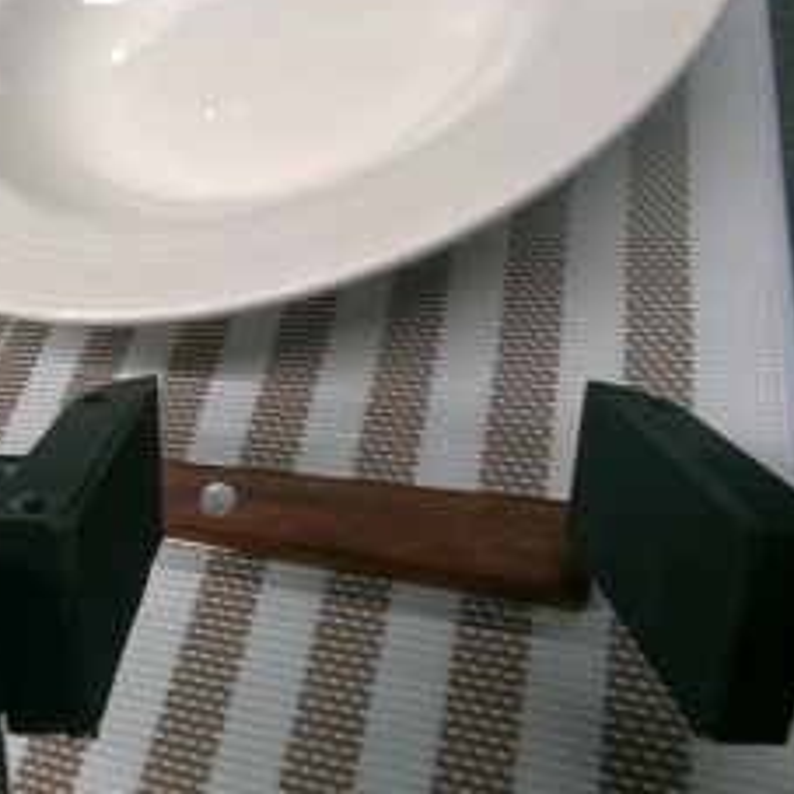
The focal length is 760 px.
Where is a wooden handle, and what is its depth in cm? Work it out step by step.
Pixel: (466, 540)
Edges: (369, 574), (382, 484)
Size in pixels = sqrt((382 - 369)^2 + (574 - 484)^2) = 91 px
Real size ≈ 1.5 cm
Distance = focal length * real size / size in pixels = 760 * 1.5 / 91 = 12.5 cm
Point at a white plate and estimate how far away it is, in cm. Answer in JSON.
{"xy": [162, 138], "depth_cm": 19.8}
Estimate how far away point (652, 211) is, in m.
0.155
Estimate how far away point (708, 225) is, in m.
0.149
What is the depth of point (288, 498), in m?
0.132
